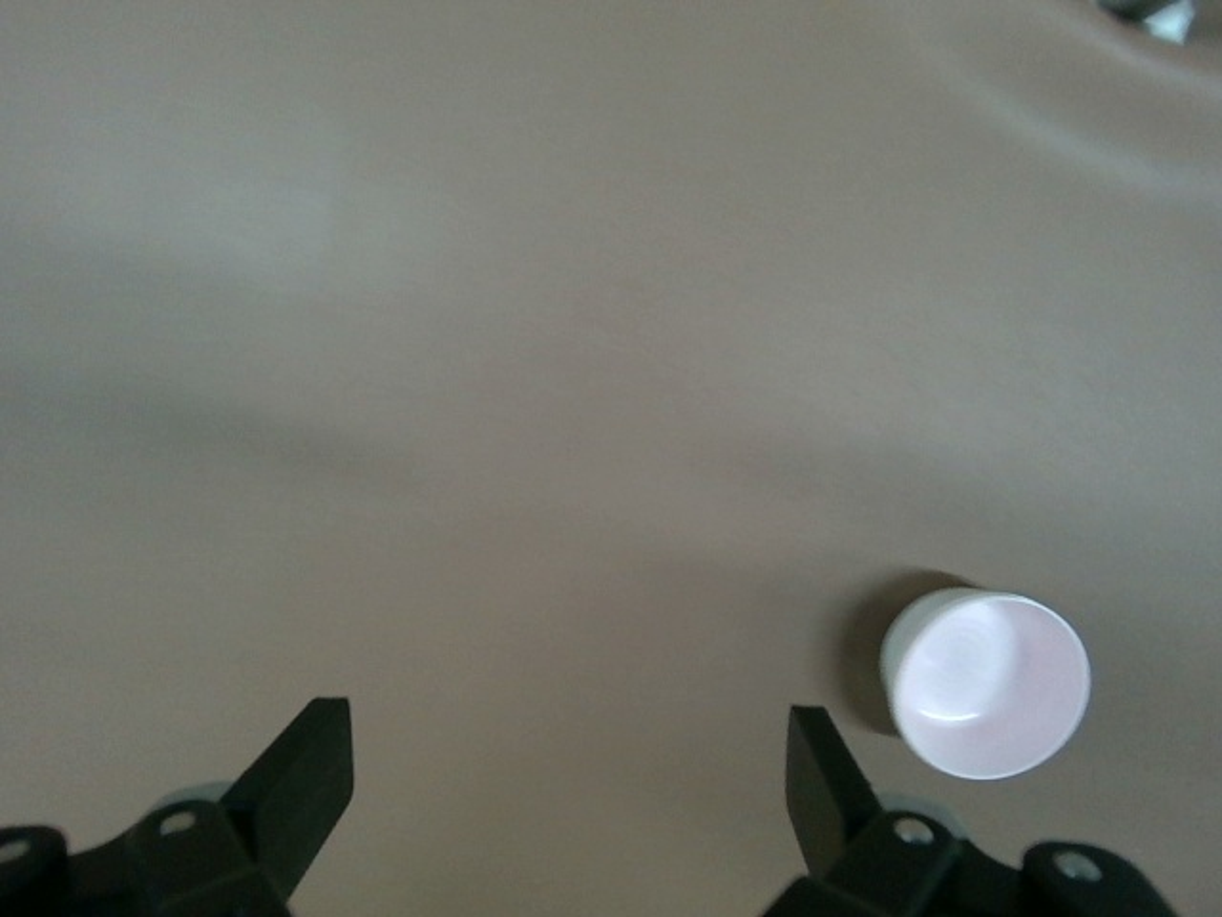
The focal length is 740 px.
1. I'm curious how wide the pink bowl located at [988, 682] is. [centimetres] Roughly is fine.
Roughly 13 centimetres.
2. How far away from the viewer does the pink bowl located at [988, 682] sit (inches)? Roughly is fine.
That's 19 inches.
